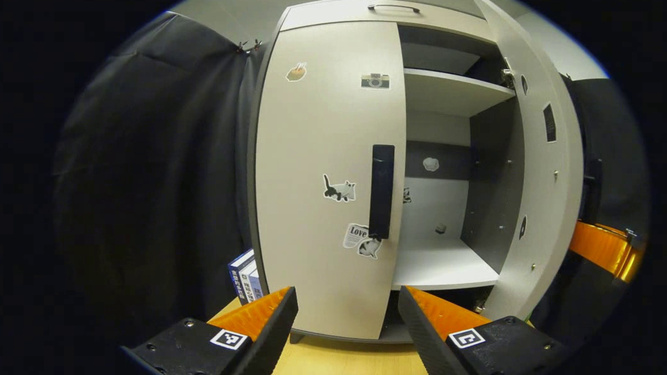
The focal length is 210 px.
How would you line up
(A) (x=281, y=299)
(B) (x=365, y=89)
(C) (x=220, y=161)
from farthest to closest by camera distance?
1. (C) (x=220, y=161)
2. (B) (x=365, y=89)
3. (A) (x=281, y=299)

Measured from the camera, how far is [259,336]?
6.8 centimetres

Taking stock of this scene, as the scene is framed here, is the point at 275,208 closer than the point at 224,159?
Yes

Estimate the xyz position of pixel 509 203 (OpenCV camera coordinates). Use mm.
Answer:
(357, 28, 297)

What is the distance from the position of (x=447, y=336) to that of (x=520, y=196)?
14.30 inches

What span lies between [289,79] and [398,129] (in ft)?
0.710

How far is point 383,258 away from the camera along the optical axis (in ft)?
1.015

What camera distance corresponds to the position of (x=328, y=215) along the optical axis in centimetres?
32.0

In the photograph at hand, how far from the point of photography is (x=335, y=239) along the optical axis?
1.064 ft

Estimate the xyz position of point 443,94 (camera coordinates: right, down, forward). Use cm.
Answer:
(23.3, -23.9, 35.2)

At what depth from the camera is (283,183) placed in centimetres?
33.1

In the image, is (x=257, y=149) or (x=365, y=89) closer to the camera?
(x=365, y=89)

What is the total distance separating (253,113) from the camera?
32.7cm

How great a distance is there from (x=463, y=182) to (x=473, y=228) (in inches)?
6.28

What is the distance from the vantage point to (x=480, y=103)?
348 millimetres

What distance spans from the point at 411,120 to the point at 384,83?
302mm

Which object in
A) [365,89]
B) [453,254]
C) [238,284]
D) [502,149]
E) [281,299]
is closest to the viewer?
[281,299]

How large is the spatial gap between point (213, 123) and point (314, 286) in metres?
0.765

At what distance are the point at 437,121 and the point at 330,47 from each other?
0.393 m

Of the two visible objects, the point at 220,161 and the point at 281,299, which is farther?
the point at 220,161

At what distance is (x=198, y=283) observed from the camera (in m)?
0.568

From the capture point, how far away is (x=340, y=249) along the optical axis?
325 mm

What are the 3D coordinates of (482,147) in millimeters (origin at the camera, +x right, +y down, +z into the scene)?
(388, -128, 419)
